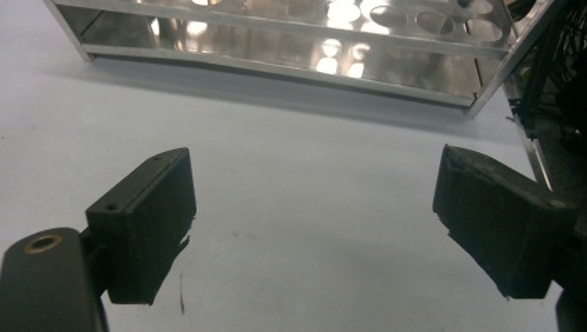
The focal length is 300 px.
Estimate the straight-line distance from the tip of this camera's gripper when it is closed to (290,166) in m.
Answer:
0.041

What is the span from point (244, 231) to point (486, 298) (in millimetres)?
103

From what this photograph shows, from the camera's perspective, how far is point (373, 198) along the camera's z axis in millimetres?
142

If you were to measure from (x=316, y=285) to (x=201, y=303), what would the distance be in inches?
1.81

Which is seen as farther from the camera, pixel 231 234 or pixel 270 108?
pixel 270 108

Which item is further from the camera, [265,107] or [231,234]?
[265,107]

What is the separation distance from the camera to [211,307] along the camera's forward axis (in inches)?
4.60

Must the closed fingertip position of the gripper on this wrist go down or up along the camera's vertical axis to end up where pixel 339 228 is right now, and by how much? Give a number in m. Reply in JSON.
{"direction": "down", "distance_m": 0.022}

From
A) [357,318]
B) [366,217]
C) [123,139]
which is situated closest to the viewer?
[357,318]

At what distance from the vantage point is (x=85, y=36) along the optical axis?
7.03 inches

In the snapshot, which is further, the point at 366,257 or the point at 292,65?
the point at 292,65

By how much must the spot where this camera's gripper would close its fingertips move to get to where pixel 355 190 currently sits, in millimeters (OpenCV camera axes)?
(21, 5, 32)

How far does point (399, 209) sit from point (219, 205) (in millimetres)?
83

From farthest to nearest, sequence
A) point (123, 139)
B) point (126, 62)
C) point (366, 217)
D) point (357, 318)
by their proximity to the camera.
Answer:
point (126, 62), point (123, 139), point (366, 217), point (357, 318)

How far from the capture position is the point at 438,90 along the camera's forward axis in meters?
0.161

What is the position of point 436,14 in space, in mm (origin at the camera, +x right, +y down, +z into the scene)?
(64, -67, 133)

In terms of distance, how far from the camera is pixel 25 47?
0.635 feet

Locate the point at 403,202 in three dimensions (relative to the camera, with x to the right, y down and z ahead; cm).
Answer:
(5.2, 1.7, 14.1)

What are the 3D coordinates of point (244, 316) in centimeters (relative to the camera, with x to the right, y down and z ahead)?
(-1.9, 5.8, 11.6)

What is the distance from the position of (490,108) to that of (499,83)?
0.025 m

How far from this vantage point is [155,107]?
6.68 inches

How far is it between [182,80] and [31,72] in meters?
0.093

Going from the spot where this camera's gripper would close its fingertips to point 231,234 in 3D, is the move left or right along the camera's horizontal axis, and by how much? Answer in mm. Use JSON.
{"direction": "left", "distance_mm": 36}

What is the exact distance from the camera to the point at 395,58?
0.553 feet

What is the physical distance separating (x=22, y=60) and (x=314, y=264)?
0.714 feet

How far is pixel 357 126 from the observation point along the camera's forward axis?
16.6 centimetres

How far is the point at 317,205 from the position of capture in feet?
0.460
